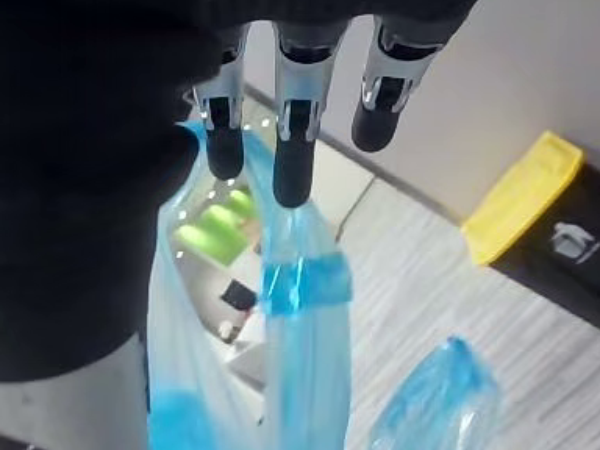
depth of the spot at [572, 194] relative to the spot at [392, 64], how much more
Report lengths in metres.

1.053 m.

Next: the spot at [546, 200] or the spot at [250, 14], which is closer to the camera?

The spot at [250, 14].

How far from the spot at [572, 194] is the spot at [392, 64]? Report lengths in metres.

1.209 m.

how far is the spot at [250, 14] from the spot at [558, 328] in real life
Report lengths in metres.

1.766 m.

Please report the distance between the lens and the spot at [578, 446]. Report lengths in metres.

1.214 m.

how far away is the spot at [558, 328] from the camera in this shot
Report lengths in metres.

1.597 m.

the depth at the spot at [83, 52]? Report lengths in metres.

0.041 m.

